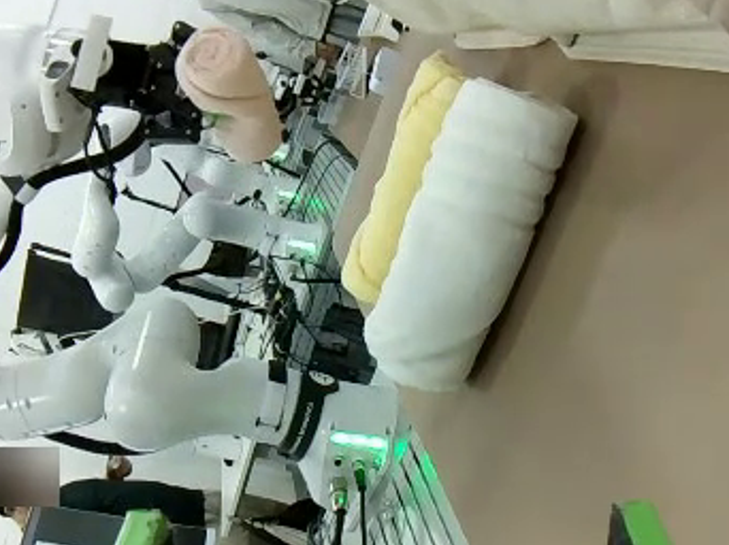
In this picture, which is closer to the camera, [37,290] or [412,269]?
[412,269]

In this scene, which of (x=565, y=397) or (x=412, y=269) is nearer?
(x=565, y=397)

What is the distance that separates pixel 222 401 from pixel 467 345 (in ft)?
1.860

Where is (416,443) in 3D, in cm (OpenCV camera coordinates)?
(6.6, 22.0, 97.4)

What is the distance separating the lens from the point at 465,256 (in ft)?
1.602

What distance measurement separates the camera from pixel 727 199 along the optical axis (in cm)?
32.9

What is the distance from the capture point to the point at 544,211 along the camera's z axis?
1.683ft

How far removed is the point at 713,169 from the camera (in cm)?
34.7

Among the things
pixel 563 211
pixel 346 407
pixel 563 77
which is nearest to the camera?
pixel 563 211

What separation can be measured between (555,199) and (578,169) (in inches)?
1.14

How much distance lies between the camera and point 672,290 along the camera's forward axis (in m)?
0.352

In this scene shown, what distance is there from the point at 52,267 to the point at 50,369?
1.704 metres

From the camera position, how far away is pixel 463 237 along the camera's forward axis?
0.488 m

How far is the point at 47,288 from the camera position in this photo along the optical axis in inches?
99.15

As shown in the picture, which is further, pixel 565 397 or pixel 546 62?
pixel 546 62

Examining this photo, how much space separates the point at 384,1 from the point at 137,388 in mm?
562

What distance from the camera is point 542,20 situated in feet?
1.432

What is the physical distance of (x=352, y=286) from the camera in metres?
0.676

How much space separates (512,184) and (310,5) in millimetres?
2720

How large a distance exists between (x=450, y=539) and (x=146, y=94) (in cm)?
58.6

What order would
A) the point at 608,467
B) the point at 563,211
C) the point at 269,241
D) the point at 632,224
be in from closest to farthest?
the point at 608,467
the point at 632,224
the point at 563,211
the point at 269,241

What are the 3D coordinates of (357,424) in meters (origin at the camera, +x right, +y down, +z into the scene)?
(-0.011, 0.207, 1.039)

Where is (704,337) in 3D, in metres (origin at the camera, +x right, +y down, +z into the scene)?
(0.150, 0.027, 0.318)
